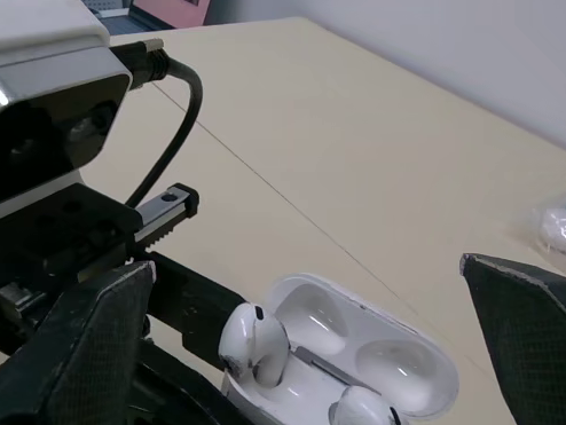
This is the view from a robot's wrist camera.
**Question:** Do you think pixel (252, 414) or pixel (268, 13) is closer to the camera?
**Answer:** pixel (252, 414)

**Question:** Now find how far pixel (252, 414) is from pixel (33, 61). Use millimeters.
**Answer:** 98 mm

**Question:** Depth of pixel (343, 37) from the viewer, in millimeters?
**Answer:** 789 mm

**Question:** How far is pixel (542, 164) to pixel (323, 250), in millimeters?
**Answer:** 339 mm

